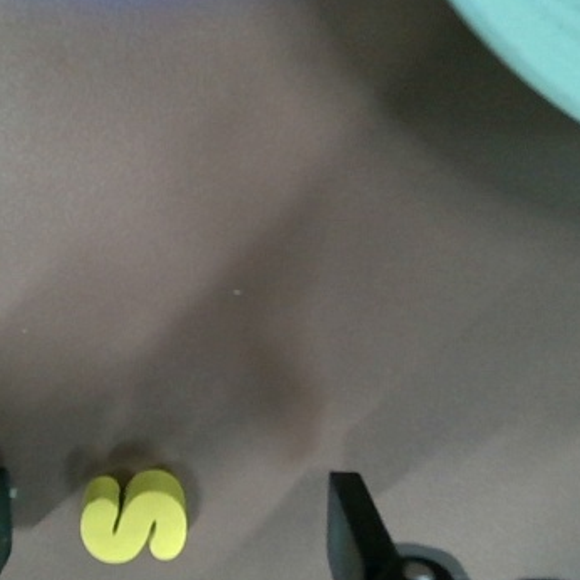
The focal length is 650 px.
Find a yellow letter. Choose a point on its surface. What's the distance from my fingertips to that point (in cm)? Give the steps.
Where the fingertips would meet: pixel (174, 495), depth ≈ 16.4 cm
Yellow letter: pixel (155, 503), depth ≈ 14.8 cm
Ahead = object depth - fingertip depth = 14.8 - 16.4 = -1.6 cm
Right of the fingertips ≈ -0.3 cm
Down from the fingertips ≈ -0.4 cm
Distance = √(ahead² + right² + down²) = √((-1.6)² + (-0.3)² + (-0.4)²) = 1.7 cm
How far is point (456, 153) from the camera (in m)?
0.14
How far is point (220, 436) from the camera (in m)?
0.15
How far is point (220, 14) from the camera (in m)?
0.12
